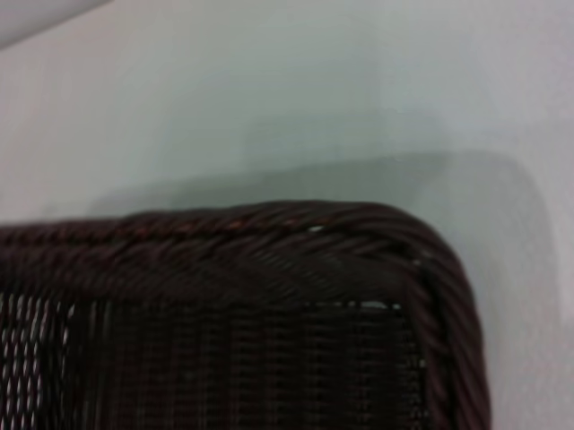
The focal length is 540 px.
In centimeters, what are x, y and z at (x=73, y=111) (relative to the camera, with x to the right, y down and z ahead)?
(-16.0, -7.7, 39.9)

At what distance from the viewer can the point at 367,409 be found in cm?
24.8

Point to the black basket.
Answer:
(269, 296)

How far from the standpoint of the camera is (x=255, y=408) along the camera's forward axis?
0.273m

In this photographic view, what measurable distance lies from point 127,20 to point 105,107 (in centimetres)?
6.2

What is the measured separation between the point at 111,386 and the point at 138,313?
4.5cm

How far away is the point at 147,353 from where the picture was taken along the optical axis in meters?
0.311

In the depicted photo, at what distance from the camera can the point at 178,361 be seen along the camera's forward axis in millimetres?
301

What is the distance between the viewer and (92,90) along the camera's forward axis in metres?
0.391

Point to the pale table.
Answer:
(269, 89)

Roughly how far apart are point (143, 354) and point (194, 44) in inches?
7.77

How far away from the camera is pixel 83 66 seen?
39.3cm

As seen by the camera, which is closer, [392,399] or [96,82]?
[392,399]

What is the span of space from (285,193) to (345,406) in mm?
114

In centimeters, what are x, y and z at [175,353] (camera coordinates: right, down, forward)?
(-6.5, 7.6, 30.3)

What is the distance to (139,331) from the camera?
317 mm

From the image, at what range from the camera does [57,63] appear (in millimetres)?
404
